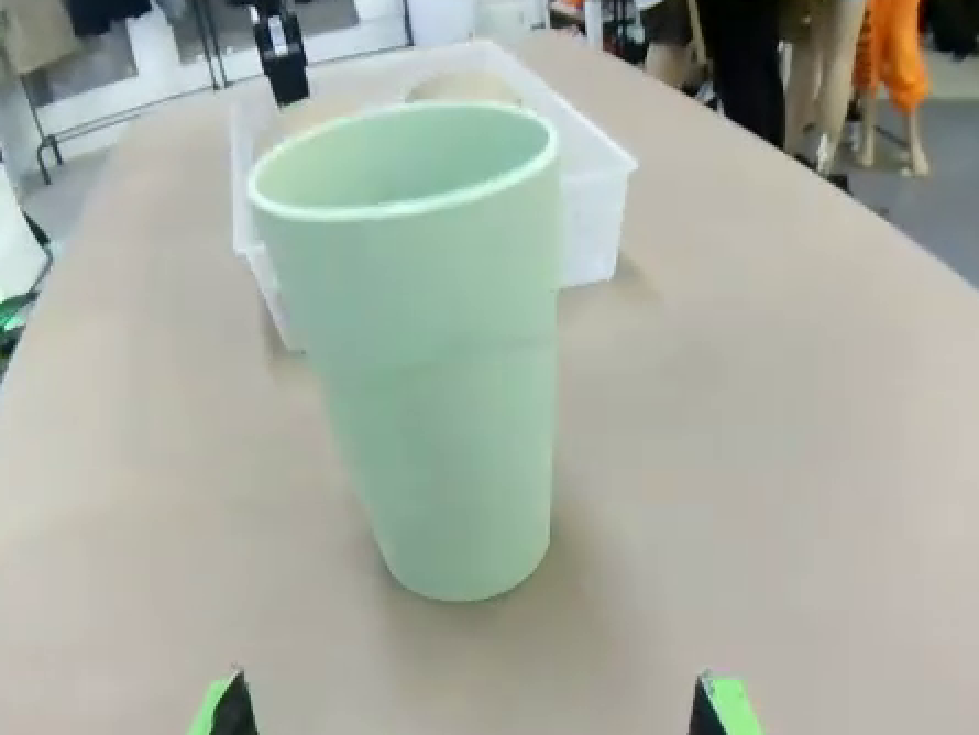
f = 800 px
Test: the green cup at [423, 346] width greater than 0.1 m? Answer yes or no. No.
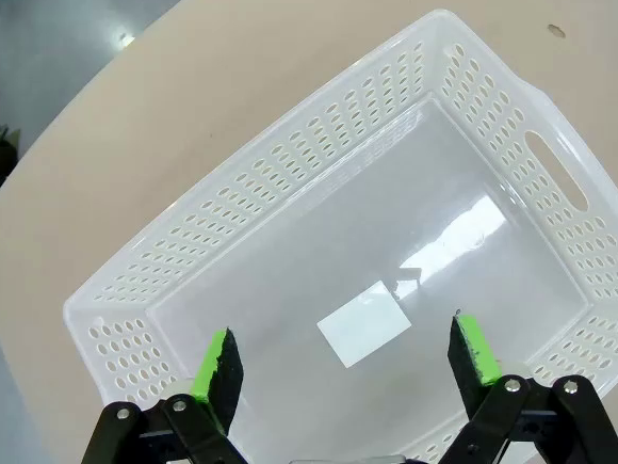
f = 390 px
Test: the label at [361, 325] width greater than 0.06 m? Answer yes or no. No.
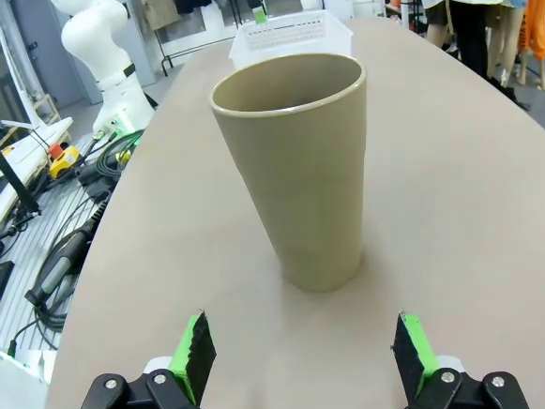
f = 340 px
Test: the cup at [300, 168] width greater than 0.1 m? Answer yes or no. No.
